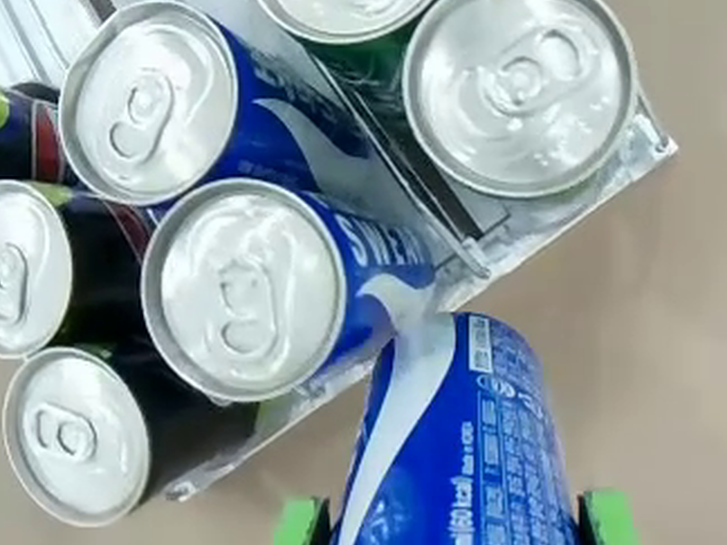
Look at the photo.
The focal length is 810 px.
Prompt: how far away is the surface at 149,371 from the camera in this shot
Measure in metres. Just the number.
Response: 0.228

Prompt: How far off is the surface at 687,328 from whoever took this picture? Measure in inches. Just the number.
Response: 11.7

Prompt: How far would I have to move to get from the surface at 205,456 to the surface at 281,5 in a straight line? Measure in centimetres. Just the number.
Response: 14.5

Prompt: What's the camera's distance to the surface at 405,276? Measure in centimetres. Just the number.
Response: 24.9

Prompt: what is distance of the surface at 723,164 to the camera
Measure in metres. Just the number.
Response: 0.293

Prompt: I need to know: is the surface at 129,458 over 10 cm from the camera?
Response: yes

